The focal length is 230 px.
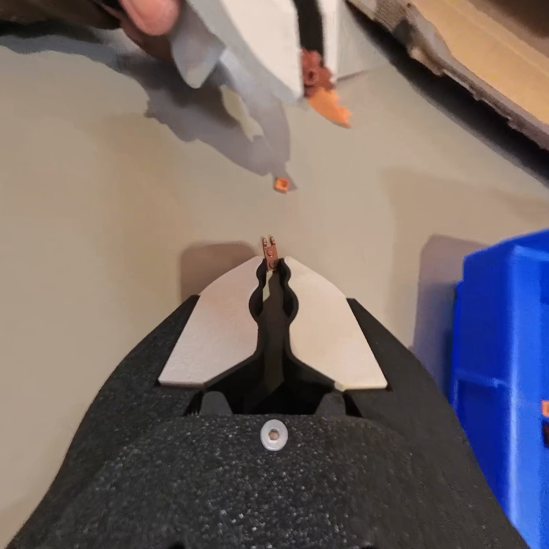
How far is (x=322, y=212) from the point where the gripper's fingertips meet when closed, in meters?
0.05

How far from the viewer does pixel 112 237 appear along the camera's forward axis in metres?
0.15

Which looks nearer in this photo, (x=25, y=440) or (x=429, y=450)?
(x=429, y=450)

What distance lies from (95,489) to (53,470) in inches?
5.24

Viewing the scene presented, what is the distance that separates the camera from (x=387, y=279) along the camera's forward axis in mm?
153

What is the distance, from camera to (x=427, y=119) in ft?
0.58

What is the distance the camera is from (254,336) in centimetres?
7.8

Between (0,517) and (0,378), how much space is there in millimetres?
68

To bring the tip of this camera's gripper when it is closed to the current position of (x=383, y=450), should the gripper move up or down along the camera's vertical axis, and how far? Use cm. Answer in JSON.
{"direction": "down", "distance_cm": 4.5}

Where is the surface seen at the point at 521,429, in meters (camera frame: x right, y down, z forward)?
(0.099, 0.062, 0.092)

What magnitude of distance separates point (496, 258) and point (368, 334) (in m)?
0.09

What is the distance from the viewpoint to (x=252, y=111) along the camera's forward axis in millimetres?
168

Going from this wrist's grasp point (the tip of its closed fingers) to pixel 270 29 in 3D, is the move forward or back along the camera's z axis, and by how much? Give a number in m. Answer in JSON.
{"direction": "back", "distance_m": 0.070}

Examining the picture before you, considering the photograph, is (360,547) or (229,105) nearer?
(360,547)

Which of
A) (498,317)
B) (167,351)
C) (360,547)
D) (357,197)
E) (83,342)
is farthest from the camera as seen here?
(357,197)

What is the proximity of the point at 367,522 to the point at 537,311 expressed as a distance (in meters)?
0.12

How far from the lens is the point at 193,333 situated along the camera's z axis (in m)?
0.08

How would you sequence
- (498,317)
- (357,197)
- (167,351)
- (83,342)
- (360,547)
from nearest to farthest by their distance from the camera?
(360,547)
(167,351)
(498,317)
(83,342)
(357,197)

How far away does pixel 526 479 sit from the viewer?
8.8 cm

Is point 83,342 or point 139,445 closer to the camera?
point 139,445

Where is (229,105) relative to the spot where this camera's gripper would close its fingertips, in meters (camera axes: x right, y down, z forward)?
(-0.032, -0.115, 0.024)

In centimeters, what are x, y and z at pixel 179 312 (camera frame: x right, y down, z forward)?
(-3.5, 1.4, 8.6)

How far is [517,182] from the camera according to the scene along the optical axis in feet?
0.56

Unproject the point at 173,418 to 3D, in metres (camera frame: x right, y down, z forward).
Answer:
(-0.024, 0.035, 0.056)

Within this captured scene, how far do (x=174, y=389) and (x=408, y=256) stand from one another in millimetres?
158

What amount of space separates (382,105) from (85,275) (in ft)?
0.79

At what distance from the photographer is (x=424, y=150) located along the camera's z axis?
0.564 ft
